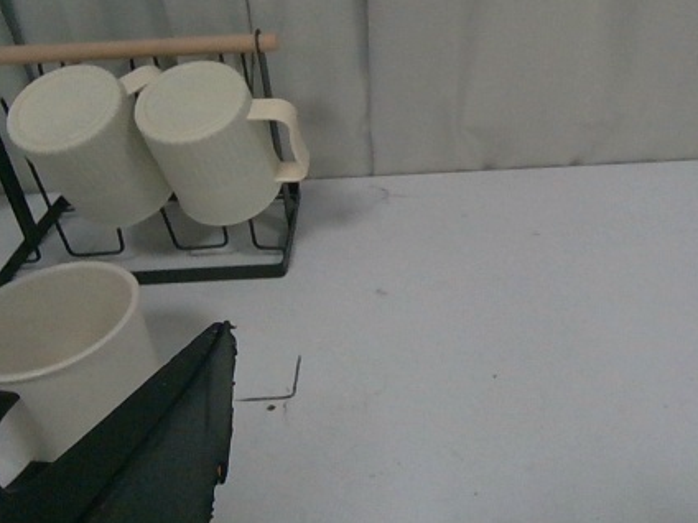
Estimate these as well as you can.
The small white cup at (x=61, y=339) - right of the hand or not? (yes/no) no
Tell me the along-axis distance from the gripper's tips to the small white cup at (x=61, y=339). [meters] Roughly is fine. 0.22m forward.
